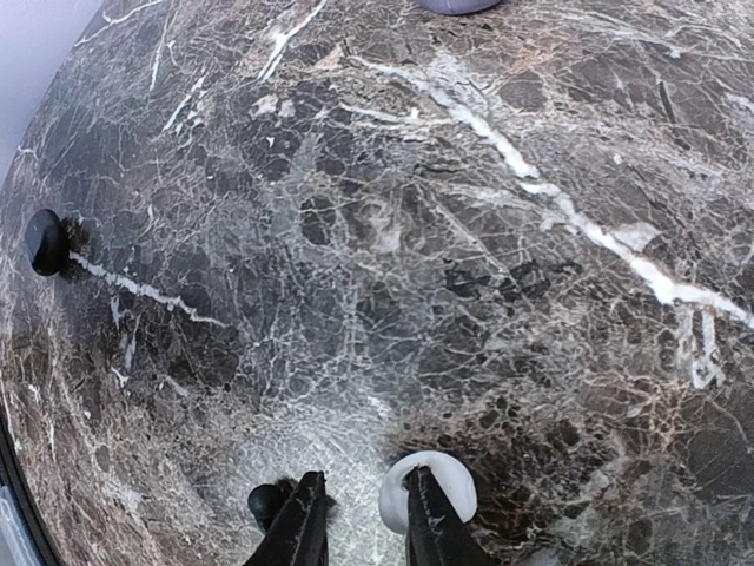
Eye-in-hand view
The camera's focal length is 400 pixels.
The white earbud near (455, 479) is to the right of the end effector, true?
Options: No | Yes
Yes
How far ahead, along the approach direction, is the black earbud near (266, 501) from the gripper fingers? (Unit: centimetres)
1.2 cm.
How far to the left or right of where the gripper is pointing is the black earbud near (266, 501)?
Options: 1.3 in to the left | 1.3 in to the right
1.3 in to the left
